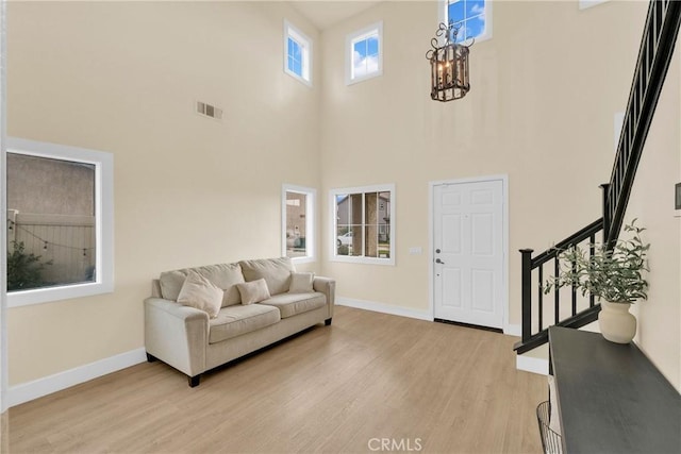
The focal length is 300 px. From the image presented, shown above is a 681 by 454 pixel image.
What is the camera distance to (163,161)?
11.1 feet

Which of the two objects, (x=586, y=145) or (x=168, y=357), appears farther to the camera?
(x=586, y=145)

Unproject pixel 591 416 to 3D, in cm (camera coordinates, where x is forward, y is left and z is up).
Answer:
(105, -86, -65)

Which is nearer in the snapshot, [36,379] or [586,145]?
[36,379]

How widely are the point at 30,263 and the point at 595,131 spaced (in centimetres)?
571

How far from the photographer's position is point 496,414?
7.43ft

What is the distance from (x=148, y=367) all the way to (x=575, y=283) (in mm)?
3735

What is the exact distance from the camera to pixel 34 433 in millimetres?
2062

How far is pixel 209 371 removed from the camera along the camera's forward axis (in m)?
2.95

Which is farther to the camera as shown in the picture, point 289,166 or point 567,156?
point 289,166

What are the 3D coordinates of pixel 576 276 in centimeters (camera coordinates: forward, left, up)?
(182, -142, -30)

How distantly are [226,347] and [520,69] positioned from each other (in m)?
4.76

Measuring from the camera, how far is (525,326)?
107 inches

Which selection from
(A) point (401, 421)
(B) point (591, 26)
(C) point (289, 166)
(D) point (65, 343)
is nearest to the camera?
(A) point (401, 421)

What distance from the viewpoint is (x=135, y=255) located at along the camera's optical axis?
124 inches

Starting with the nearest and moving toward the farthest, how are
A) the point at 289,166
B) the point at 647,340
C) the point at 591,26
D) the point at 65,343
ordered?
the point at 647,340
the point at 65,343
the point at 591,26
the point at 289,166

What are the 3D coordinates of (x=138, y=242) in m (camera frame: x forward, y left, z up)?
(3.16, 2.10, -0.17)

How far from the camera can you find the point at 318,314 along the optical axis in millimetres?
4086

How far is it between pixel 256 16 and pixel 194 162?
2.55 m

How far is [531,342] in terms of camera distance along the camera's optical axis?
105 inches

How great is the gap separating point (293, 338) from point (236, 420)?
5.24 ft

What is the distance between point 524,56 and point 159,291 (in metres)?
5.21

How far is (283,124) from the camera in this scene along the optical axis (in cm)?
496
